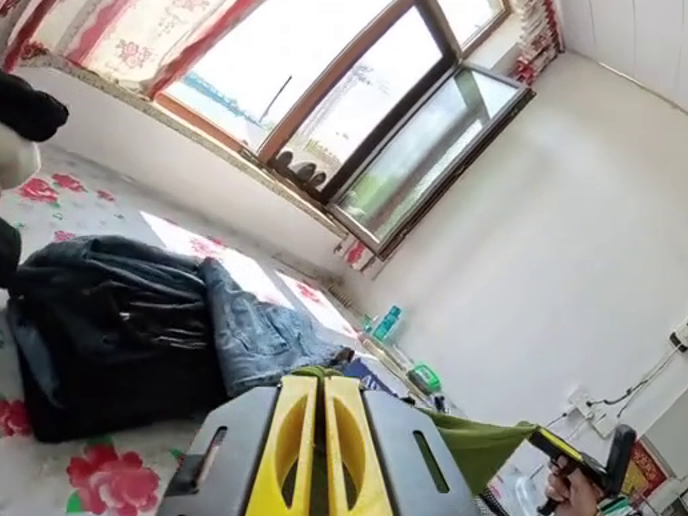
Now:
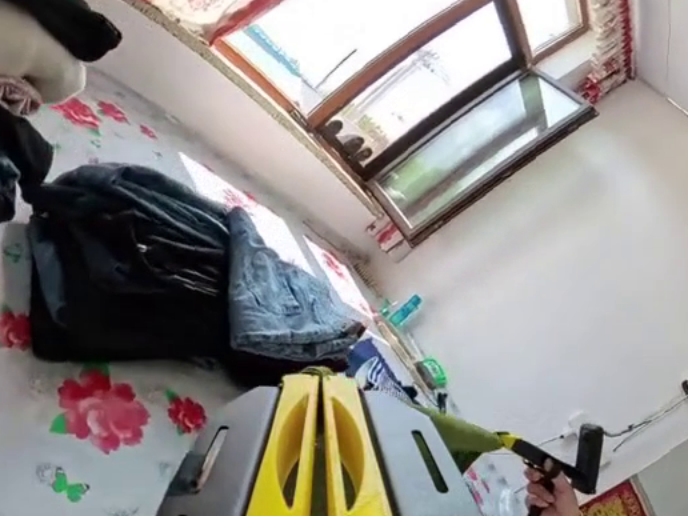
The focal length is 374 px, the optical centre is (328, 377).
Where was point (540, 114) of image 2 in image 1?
[480, 105]
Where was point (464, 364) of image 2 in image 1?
[454, 364]
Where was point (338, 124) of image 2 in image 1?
[288, 155]
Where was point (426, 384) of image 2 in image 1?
[421, 391]
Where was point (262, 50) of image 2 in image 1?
[201, 95]
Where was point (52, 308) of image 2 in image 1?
[46, 390]
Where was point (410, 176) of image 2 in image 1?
[367, 192]
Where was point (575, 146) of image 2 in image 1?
[520, 129]
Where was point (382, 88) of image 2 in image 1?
[323, 111]
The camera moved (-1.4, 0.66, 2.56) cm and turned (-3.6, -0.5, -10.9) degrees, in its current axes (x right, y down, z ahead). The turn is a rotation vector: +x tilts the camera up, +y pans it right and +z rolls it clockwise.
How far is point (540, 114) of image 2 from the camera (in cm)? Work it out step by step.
Match in image 1: (480, 105)
Lens distortion: too large to triangulate
Depth ≈ 212.1 cm
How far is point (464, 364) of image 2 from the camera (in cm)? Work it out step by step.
Match in image 1: (454, 364)
Lens distortion: small
Without the rotation = (454, 364) rotated by (3.6, 0.5, 10.9) degrees = (460, 365)
Disparity in x = 460 - 464 = -4 px, too small to triangulate
Depth ≈ 242.7 cm
